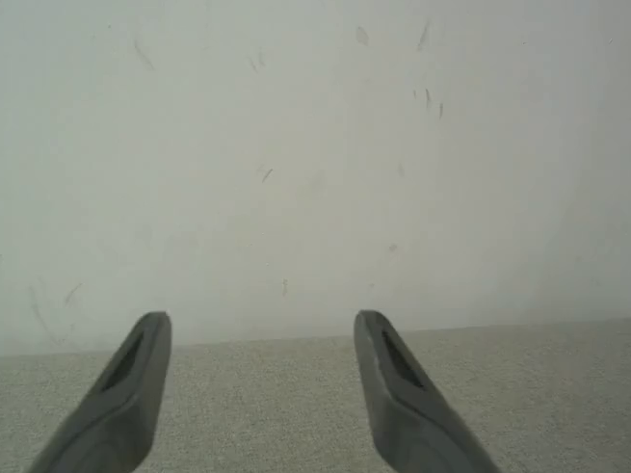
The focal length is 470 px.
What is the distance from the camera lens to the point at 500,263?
0.593 metres

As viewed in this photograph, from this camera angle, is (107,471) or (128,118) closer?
(107,471)

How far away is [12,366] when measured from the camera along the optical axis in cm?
33.3

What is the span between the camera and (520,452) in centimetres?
27.2

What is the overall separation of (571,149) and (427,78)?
0.202 metres

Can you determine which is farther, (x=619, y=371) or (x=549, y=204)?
(x=549, y=204)

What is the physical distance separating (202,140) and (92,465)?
0.411 meters

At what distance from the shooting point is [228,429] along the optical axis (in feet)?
0.902

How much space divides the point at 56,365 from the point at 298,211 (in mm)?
268

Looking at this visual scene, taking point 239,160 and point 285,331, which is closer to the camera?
point 239,160

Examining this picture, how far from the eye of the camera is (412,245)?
1.807ft

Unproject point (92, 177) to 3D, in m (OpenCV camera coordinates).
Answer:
(-0.210, -0.055, 0.432)

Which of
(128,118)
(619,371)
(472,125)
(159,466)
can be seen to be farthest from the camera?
(472,125)

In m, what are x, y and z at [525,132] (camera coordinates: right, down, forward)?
(0.226, -0.112, 0.535)

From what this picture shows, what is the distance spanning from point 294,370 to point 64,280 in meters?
0.274

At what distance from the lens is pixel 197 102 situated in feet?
1.426

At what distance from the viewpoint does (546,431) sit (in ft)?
0.950

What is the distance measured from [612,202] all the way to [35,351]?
2.266 feet

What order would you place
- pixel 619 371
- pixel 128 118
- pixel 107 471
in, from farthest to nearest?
pixel 128 118
pixel 619 371
pixel 107 471

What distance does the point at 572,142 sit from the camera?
1.819ft

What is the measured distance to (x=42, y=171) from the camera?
16.48 inches

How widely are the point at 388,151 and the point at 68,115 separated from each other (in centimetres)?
30.8

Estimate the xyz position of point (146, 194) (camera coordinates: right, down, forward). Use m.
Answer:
(-0.164, -0.041, 0.451)
